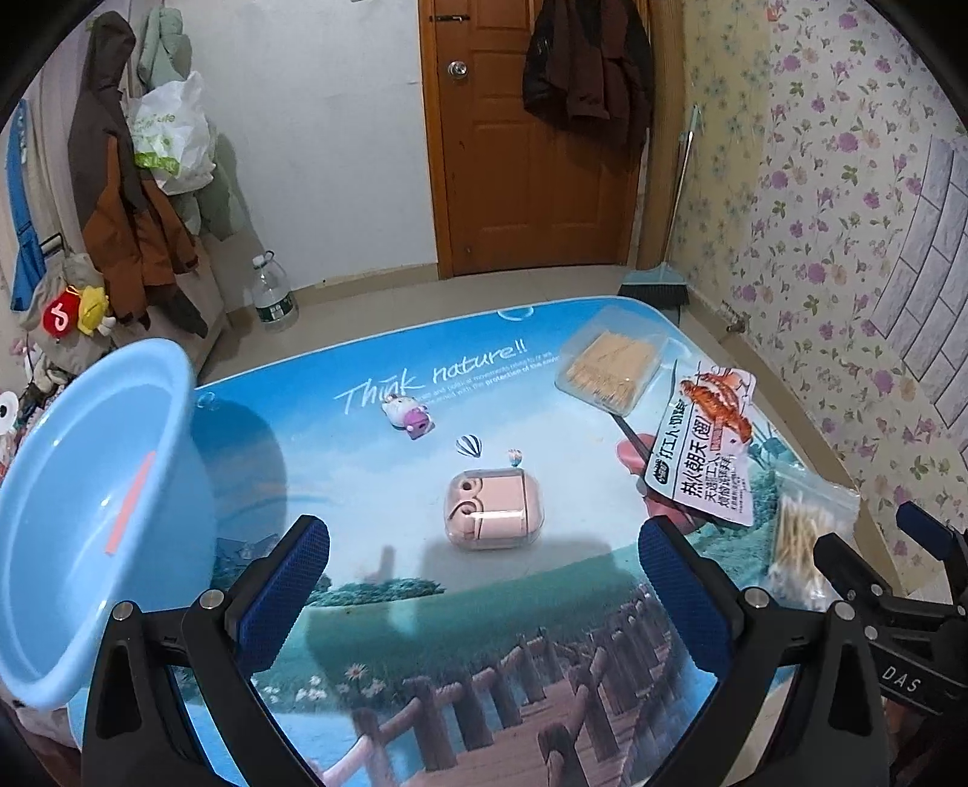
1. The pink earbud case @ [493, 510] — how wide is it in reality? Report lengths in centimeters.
roughly 5 cm
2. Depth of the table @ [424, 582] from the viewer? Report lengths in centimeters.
roughly 17 cm
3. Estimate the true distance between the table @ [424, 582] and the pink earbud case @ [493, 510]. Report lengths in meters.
roughly 0.05 m
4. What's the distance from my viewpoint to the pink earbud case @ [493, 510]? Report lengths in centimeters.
roughly 17 cm
